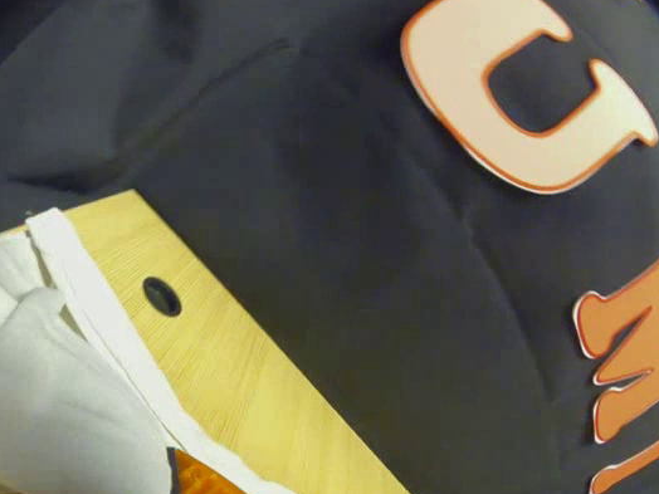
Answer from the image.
Depth of the spot at pixel column 310, row 58 from the viewer (millimetres)? Number only.
433

Along the viewing direction, how far away is the spot at pixel column 433, row 228 (millimetres)? Number only.
496

Range to the spot at pixel column 318, row 245 (millimetres)? Number only.
524

